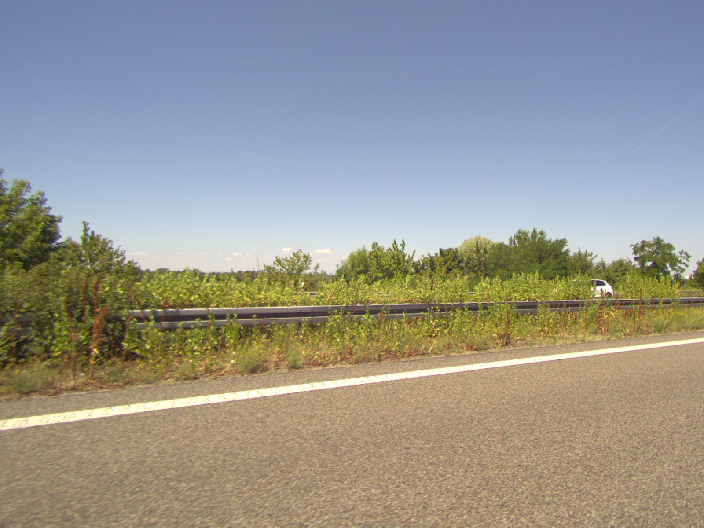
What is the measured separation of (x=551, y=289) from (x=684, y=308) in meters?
4.72

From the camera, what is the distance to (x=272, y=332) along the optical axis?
764 centimetres

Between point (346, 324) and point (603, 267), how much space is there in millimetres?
51876

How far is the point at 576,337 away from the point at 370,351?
522 cm

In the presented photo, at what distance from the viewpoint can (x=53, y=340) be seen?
6.08 meters

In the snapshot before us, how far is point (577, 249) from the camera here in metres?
48.7

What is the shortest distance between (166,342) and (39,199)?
28461mm

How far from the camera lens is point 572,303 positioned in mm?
11646

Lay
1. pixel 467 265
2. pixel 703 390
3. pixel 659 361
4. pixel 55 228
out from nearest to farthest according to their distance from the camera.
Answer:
1. pixel 703 390
2. pixel 659 361
3. pixel 55 228
4. pixel 467 265

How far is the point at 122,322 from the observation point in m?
6.66

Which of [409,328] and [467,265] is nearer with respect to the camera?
[409,328]

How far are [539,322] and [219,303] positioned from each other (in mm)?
6903

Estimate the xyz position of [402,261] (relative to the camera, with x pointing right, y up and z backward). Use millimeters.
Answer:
(4555, 207, -38153)

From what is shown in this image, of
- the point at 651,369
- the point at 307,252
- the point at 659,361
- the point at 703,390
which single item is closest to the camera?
the point at 703,390

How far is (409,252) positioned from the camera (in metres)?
40.1

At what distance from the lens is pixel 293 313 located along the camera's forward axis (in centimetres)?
799

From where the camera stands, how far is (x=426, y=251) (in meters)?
39.8

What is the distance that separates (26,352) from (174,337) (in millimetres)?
1849

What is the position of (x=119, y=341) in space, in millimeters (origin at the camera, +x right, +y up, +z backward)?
(-3461, -1112, -6704)

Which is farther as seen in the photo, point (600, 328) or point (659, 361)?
point (600, 328)

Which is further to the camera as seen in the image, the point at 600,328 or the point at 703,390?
the point at 600,328

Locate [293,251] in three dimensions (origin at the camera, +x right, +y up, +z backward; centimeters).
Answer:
(-491, 101, -3745)

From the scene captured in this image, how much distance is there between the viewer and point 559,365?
6647 millimetres
